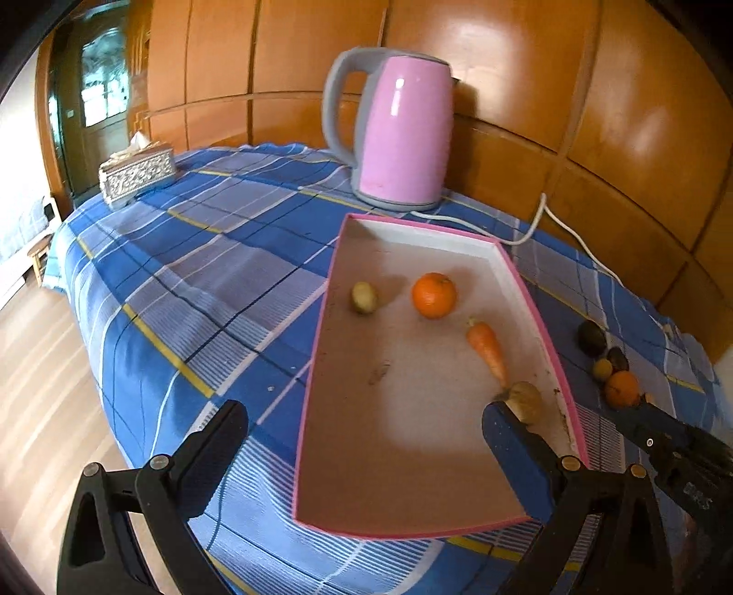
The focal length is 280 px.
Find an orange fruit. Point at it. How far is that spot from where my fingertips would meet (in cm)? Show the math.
Where the fingertips would meet: pixel (363, 392), depth ~ 13.1 cm
Orange fruit: pixel (434, 292), depth ~ 21.9 cm
Ahead = object depth - fingertip depth = 21.9 - 13.1 = 8.8 cm
Right of the fingertips ~ 5.6 cm
Down from the fingertips ~ -5.6 cm
Distance = sqrt(ahead**2 + right**2 + down**2) = sqrt(8.8**2 + 5.6**2 + (-5.6)**2) = 11.8 cm
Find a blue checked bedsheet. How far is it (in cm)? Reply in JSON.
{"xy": [194, 290], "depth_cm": 23.1}
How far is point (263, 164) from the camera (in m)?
0.510
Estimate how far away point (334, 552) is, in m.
0.122
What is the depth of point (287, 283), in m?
0.253
